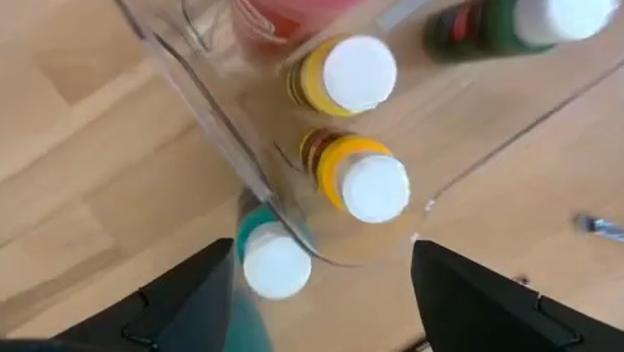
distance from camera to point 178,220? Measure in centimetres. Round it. 26 cm.
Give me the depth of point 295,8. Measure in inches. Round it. 5 in.
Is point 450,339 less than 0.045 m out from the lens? No.
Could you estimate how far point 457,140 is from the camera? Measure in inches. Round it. 11 in.
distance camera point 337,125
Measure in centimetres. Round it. 26 cm.
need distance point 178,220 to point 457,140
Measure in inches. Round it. 7 in.
